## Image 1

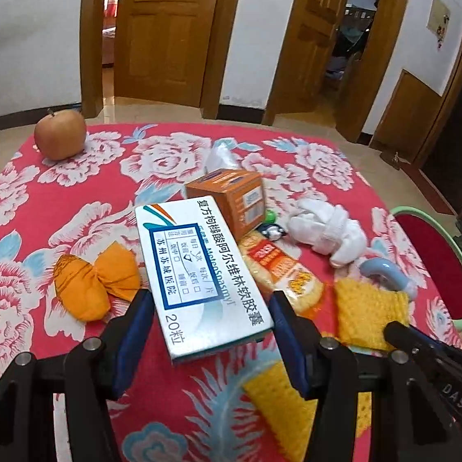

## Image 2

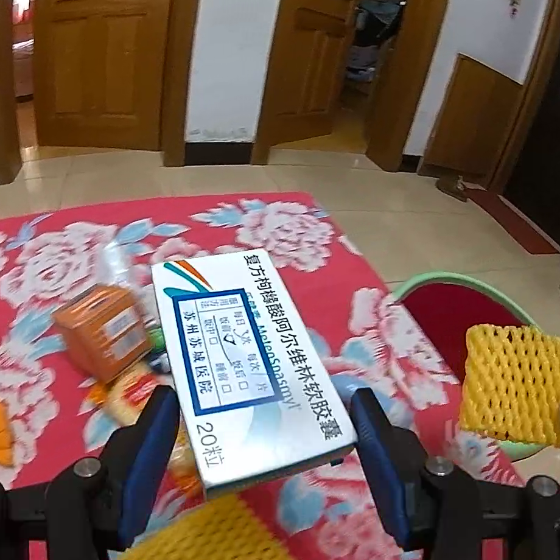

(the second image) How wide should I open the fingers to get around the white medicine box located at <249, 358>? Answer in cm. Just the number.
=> 4.9
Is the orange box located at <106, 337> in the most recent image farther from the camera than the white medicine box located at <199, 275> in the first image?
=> Yep.
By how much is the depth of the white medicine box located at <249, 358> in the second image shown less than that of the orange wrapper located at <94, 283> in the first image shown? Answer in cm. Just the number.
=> 3.2
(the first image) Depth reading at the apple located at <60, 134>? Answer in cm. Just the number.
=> 24.5
